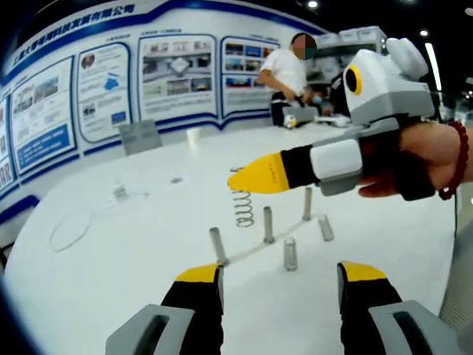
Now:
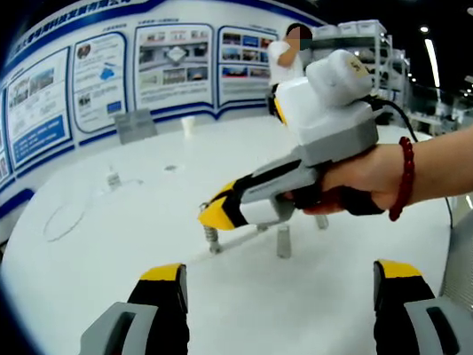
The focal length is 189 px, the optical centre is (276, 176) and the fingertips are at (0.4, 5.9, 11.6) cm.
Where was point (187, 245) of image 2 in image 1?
[194, 258]
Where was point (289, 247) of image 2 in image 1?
[295, 259]
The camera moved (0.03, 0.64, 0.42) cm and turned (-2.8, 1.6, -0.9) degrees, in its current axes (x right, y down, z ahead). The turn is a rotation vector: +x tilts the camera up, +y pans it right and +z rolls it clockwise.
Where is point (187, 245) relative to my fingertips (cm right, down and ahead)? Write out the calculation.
Same point in image 1: (194, 258)
Lens distortion: too large to triangulate
Estimated depth ≈ 22.5 cm
Right of the camera ≈ -12.2 cm
Down from the camera ≈ 9.4 cm
Offset = (right, down, depth) - fingertips = (-12.2, 9.4, 22.5) - (0.4, 5.9, 11.6) = (-12.6, 3.5, 10.9) cm
Between the fingers? no
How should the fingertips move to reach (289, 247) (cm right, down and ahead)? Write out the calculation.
Same point in image 1: (295, 259)
Lens distortion: small
Corrected for the turn = (295, 259) rotated by (2.8, -1.6, 0.9) degrees = (288, 248)
Shift in x = 288 - 289 = -1 px, too small to triangulate
Estimated depth ≈ 22.7 cm
Right of the camera ≈ 1.6 cm
Down from the camera ≈ 8.9 cm
Offset = (right, down, depth) - fingertips = (1.6, 8.9, 22.7) - (0.4, 5.9, 11.6) = (1.2, 3.0, 11.1) cm
Between the fingers? no
